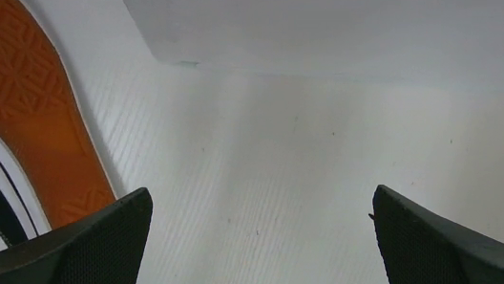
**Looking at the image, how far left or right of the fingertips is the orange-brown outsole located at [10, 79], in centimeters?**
15.8 cm left.

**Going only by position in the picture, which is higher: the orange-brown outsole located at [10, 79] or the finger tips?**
The orange-brown outsole located at [10, 79].

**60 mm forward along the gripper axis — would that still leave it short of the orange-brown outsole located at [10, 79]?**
Yes.

